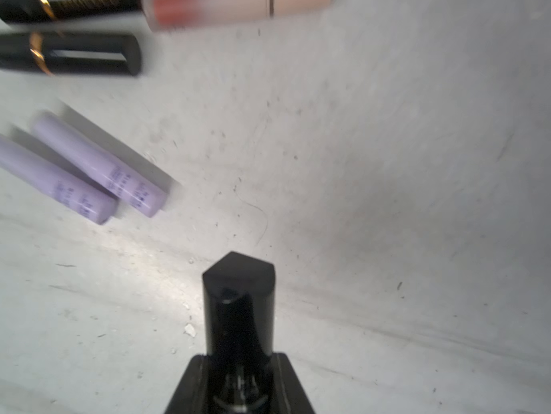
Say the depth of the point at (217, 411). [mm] 74
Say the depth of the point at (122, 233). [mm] 157
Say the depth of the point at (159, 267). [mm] 160
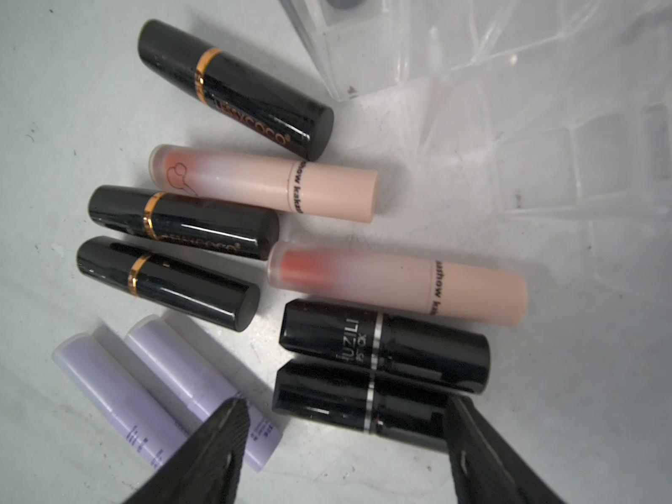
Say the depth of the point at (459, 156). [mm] 105
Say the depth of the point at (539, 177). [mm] 100
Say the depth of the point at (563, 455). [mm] 107
